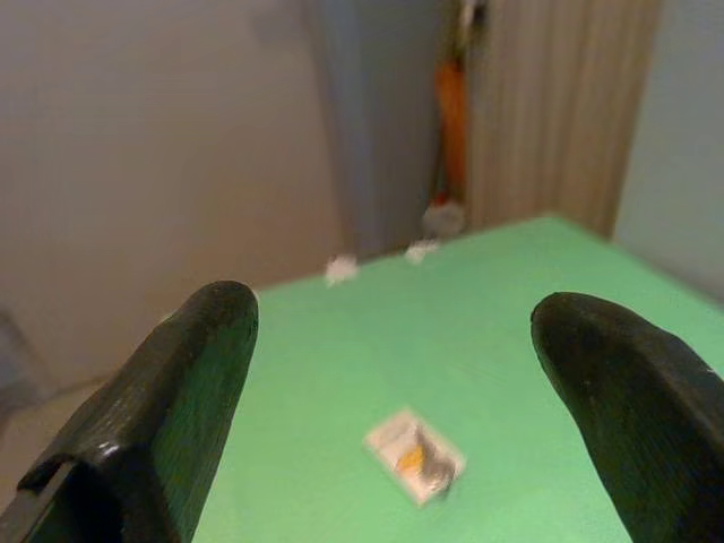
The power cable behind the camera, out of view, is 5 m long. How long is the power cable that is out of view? 5 m long
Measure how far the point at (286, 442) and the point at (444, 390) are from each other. roughly 15.3 centimeters
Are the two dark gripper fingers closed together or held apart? The gripper fingers are held apart.
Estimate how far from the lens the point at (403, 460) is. roughly 37.5 centimeters
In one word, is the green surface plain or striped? Plain
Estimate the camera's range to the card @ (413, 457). roughly 37.5 centimeters
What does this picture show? A blurry view between two dark gripper fingers shows a small, pale rectangular item with orange and grey markings lying on a green surface.
